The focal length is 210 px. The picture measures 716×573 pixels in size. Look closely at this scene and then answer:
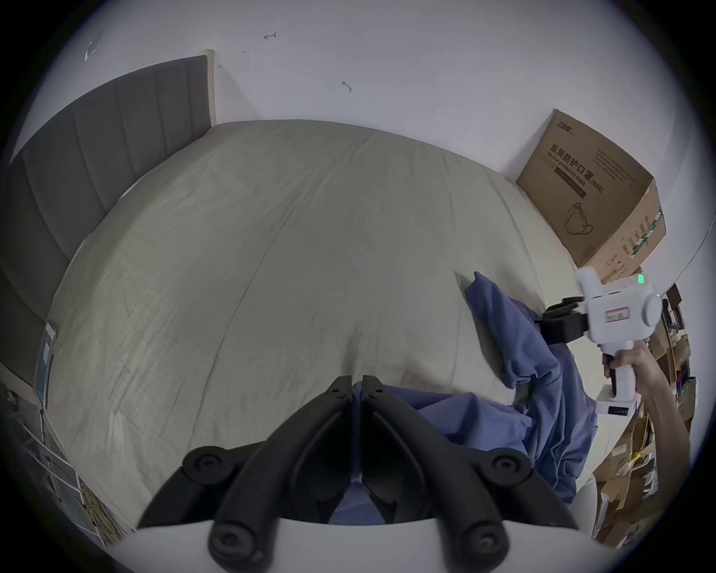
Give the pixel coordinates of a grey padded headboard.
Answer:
(97, 163)

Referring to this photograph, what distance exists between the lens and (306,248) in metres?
0.275

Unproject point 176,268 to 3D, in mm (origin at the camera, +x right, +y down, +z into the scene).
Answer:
(-248, -27, 219)

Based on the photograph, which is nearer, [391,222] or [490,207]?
[391,222]

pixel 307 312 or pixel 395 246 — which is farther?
pixel 395 246

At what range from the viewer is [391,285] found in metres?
0.267

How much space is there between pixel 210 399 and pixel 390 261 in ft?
0.893

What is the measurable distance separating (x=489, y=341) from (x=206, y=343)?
1.133ft

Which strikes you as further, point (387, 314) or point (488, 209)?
point (488, 209)

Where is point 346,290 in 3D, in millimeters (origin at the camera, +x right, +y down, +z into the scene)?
(-14, 4, 250)

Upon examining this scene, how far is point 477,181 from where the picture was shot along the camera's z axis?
584 mm

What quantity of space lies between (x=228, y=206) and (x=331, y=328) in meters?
0.273

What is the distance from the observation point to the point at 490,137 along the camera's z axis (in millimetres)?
670

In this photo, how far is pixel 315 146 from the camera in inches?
19.12

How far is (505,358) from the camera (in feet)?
0.707

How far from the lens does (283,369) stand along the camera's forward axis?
18.8cm

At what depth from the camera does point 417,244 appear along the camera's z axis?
0.320m

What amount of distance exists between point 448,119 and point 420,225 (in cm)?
71.0
